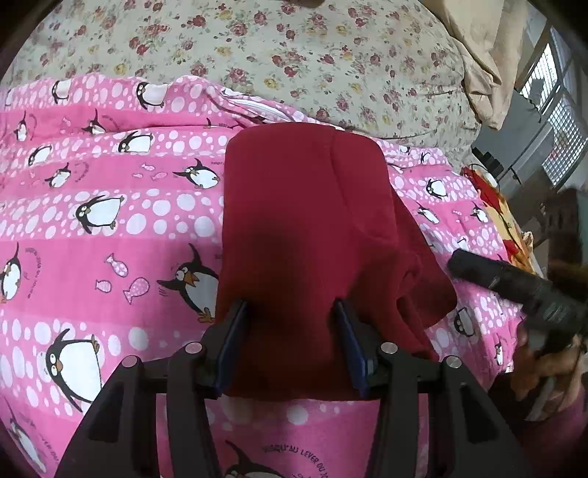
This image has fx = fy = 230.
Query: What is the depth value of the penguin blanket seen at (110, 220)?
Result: Roughly 145 mm.
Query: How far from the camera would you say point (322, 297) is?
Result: Roughly 109 mm.
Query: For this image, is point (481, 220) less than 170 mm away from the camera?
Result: No.
